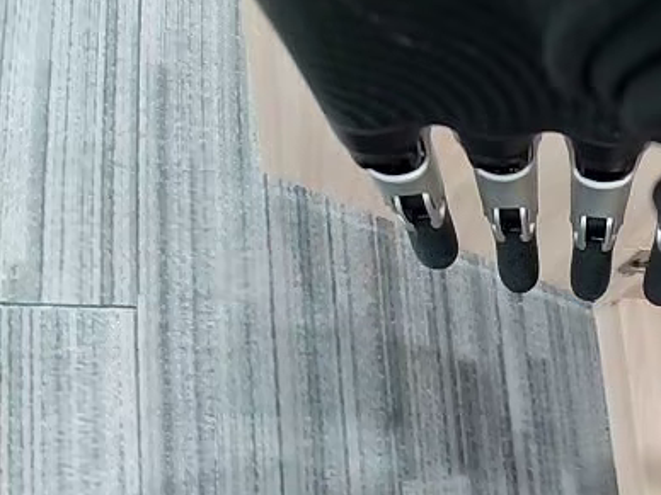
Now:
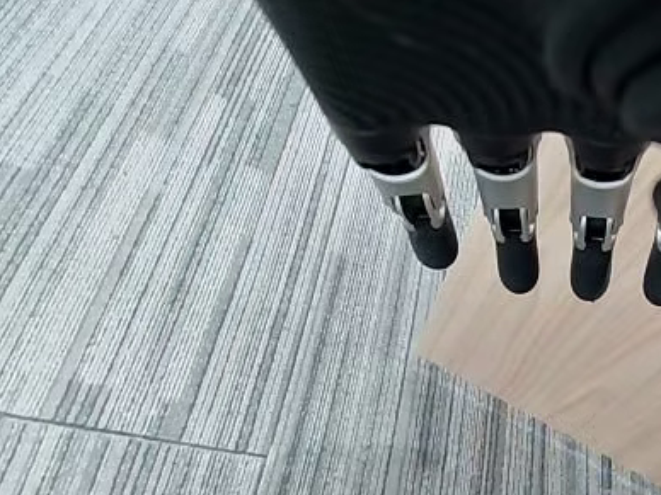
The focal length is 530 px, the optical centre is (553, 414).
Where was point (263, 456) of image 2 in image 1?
[133, 307]
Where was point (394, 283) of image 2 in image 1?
[231, 91]
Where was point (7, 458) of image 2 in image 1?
out of view
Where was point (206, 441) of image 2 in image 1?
[68, 299]
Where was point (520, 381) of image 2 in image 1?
hidden
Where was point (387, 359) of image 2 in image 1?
[243, 186]
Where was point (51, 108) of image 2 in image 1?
out of view
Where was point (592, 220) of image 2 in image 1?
on the gripper
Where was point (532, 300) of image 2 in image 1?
hidden
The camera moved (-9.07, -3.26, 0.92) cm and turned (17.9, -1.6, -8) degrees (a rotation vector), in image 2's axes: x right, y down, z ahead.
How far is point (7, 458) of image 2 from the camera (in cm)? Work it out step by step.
In image 1: out of view, so can't triangulate
Estimated depth ≈ 43.2 cm
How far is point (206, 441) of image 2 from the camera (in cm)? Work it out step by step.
In image 1: (68, 299)
Lens distortion: small
With the camera's turn undone = (68, 299) rotated by (-17.9, 1.6, 8) degrees = (119, 405)
Shift in x = 119 − 206 = -87 px
Pixels from centre = 119 − 553 = -434 px
Depth = (focal length × move right − pixels from centre × move ahead) / shift = (530 × (-9.07) − (-434) × 0.92) / (-87) = (-4807.1 − (-399.28)) / (-87) = -4407.82 / (-87) = 50.7 cm
